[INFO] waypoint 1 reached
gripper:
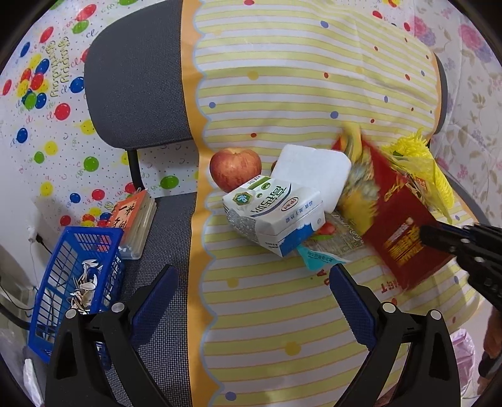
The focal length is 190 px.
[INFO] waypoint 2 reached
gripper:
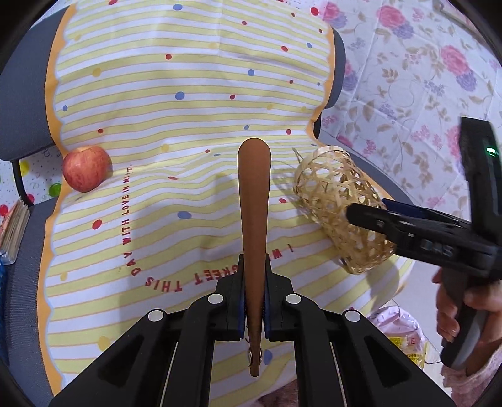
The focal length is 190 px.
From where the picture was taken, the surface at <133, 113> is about 226 millimeters away.
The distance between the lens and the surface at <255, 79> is 299 millimeters.
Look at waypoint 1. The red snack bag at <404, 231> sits 159 millimeters from the camera.
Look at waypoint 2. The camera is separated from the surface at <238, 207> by 223 millimeters.
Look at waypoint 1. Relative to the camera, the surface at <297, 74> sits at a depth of 222 millimeters.
